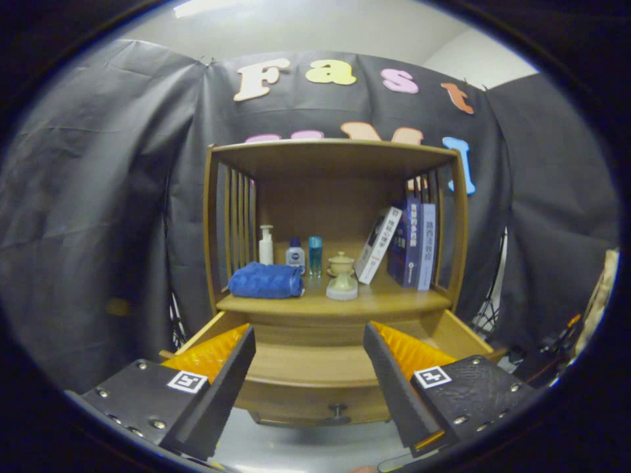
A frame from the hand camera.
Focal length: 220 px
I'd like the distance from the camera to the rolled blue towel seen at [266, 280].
Around 18.5 inches.

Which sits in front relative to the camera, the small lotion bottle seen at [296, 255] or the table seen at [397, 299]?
Looks like the table.

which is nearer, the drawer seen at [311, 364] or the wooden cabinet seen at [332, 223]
The drawer, by the look of it.

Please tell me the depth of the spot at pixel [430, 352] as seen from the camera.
About 3.5 inches.

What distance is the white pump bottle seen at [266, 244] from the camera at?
About 26.5 inches from the camera.

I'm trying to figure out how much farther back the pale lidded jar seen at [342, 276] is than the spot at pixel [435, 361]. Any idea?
Looks like 16.6 inches.

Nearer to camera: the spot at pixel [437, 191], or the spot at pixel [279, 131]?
Looks like the spot at pixel [437, 191].

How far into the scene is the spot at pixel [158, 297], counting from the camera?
That's 25.2 inches.

